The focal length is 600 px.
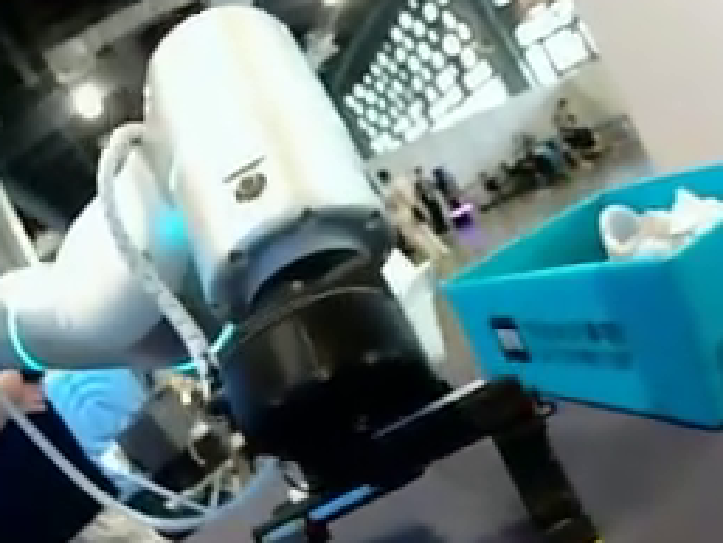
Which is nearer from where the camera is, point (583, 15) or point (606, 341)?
point (606, 341)

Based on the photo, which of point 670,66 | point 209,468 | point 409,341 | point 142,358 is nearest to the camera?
point 409,341

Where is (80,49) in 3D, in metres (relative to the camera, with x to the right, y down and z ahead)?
(-3.159, -2.690, 5.869)

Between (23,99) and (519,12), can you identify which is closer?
(23,99)

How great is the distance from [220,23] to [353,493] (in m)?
0.265

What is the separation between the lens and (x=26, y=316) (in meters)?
0.451

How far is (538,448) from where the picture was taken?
0.220m

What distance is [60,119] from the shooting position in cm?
651.4

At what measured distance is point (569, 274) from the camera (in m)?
0.467

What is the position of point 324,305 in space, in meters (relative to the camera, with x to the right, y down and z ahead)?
(-0.011, 0.010, 0.187)

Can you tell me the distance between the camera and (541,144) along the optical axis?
283.82 inches

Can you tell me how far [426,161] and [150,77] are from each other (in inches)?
298.75

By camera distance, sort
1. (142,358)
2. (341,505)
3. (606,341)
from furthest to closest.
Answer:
(606,341) > (142,358) > (341,505)

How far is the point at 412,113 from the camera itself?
319.94 inches

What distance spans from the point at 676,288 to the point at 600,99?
7011 mm

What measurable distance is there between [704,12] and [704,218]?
5.428m

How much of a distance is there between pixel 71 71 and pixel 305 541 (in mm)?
7180

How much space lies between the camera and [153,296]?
29.1 centimetres

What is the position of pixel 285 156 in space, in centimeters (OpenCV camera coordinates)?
(-3.5, -5.3, 26.5)

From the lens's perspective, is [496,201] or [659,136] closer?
[659,136]

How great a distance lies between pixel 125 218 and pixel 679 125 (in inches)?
239.24

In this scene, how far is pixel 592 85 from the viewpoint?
21.445ft

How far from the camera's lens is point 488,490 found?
1.580ft
